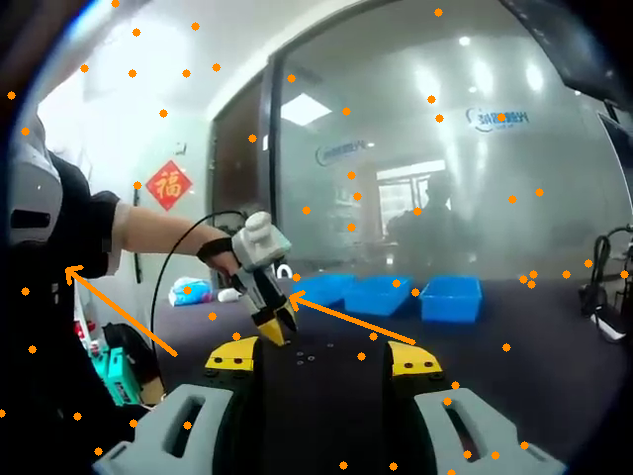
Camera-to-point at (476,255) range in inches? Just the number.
21.1
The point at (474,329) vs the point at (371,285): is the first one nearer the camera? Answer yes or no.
yes
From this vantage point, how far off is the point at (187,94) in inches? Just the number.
53.3
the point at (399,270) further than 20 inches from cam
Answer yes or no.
yes
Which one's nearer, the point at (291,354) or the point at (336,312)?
point at (291,354)
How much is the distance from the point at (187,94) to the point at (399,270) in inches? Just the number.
94.8
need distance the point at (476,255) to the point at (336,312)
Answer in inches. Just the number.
18.3
